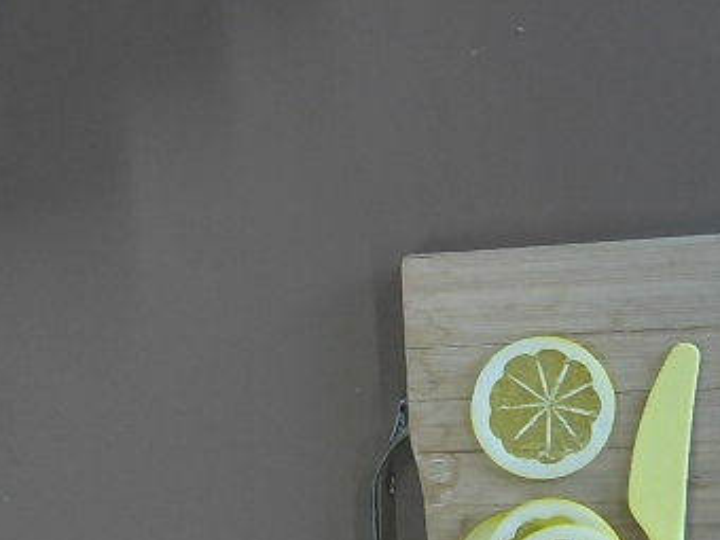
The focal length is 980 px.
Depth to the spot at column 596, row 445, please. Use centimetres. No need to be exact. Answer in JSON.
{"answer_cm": 40}
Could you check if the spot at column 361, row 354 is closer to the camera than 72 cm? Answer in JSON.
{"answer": true}
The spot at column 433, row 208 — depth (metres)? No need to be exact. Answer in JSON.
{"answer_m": 0.44}
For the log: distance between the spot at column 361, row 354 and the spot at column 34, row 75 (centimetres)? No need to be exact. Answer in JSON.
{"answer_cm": 21}
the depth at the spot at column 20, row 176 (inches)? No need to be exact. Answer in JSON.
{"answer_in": 18}
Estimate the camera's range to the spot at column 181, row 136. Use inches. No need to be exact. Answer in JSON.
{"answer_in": 18}
